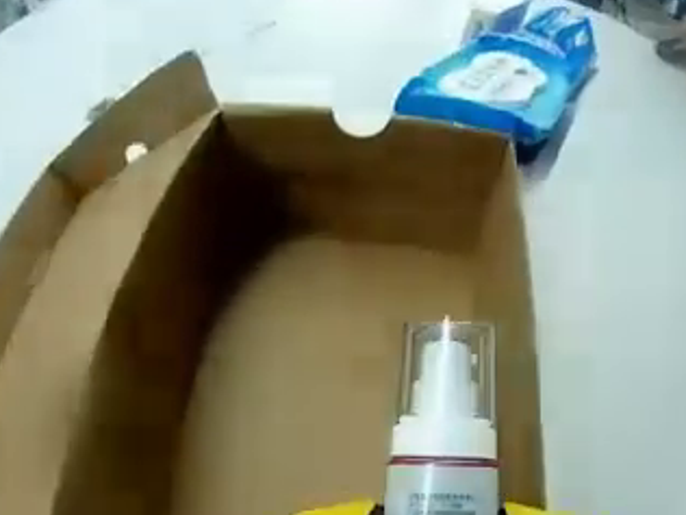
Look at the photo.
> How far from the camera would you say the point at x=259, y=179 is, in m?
0.257 m
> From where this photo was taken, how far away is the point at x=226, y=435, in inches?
8.4 in
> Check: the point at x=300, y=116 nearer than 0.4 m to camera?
yes
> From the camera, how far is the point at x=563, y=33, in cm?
40.7 cm
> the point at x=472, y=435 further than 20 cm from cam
no
